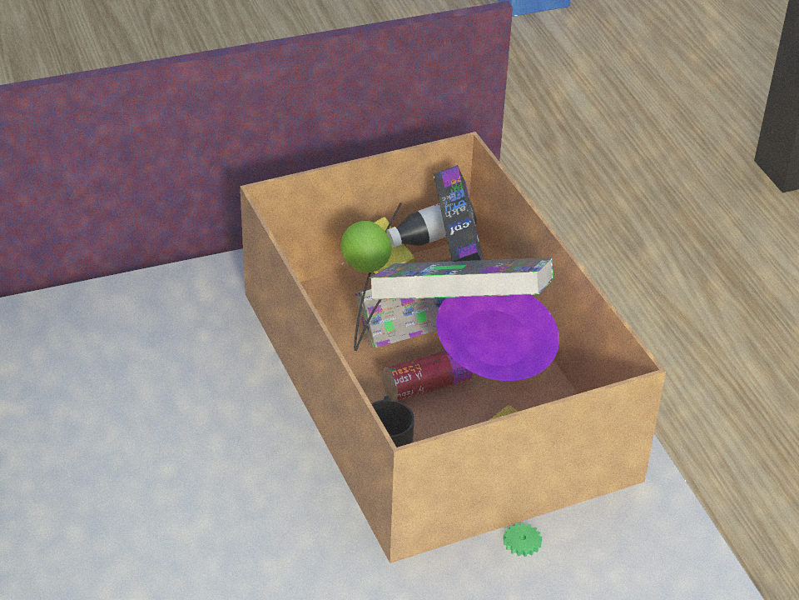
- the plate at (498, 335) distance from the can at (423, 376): 0.5 feet.
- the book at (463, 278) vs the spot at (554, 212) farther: The spot at (554, 212).
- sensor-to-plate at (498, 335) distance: 7.6 feet.
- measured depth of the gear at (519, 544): 7.1 feet.
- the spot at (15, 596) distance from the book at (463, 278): 2.4 feet.
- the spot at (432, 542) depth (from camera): 7.1 feet.
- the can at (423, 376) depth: 7.8 feet.
